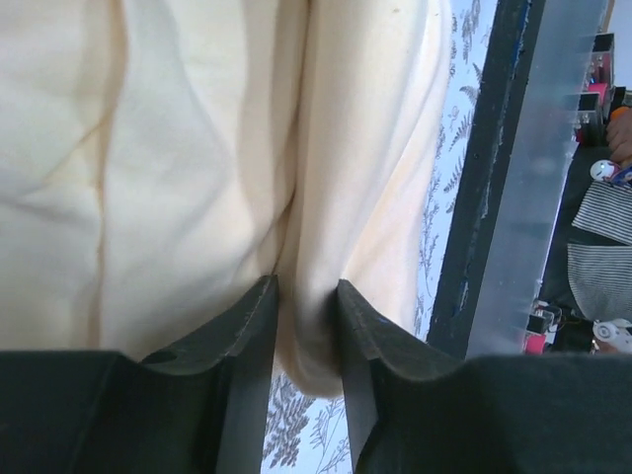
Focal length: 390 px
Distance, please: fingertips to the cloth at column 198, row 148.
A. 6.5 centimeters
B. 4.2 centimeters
A

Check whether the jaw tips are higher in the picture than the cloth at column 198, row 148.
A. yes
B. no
B

